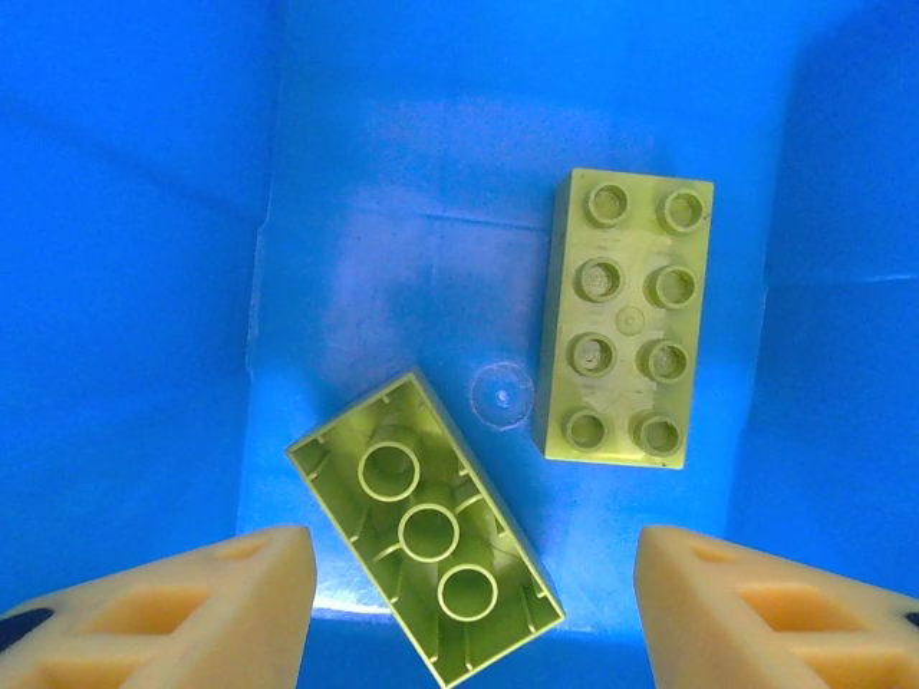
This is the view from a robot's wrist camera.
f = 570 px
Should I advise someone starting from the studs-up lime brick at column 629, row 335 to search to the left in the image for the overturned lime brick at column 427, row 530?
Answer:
Yes
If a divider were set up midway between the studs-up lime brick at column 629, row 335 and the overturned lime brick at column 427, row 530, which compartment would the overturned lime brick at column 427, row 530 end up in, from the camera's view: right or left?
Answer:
Left
